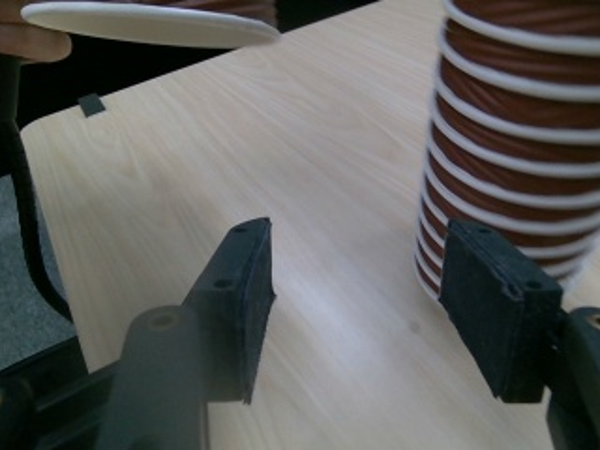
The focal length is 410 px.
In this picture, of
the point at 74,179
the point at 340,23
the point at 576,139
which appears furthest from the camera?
the point at 340,23

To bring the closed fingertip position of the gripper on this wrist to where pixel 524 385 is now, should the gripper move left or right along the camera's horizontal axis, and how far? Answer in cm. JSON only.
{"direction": "right", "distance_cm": 2.8}

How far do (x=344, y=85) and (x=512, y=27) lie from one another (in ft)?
1.004

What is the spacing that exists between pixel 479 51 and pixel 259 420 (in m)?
0.178

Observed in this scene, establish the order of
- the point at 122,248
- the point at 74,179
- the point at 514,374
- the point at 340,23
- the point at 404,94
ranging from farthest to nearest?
the point at 340,23 → the point at 404,94 → the point at 74,179 → the point at 122,248 → the point at 514,374

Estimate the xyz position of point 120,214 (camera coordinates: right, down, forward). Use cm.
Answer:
(-13.2, -0.8, 30.9)

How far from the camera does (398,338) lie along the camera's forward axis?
0.693ft

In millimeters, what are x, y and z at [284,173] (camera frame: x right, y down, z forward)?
(-12, -40, 320)

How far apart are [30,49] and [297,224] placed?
169mm

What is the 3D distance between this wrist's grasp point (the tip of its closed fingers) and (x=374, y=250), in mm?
146

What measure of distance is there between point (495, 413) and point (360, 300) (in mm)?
85

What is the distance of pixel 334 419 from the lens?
0.187 metres

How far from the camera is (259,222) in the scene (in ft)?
0.354

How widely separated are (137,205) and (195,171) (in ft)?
0.172

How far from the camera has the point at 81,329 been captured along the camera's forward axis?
242 mm

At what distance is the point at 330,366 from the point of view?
0.673 feet

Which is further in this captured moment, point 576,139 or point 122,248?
point 122,248

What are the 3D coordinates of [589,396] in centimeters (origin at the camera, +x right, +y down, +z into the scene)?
(4.2, 2.5, 5.6)

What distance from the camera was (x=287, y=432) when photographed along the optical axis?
18.6 cm

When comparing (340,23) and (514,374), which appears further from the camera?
(340,23)

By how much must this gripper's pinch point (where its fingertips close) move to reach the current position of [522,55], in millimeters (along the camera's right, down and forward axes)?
(52, -57, 6)

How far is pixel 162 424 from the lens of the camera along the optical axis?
0.165ft

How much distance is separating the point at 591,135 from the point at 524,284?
0.084 m

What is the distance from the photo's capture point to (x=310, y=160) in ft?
1.076

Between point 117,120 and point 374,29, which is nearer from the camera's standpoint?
point 117,120

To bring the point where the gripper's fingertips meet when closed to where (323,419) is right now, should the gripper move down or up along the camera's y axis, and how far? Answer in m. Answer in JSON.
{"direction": "down", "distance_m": 0.083}

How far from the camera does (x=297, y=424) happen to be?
0.616 feet
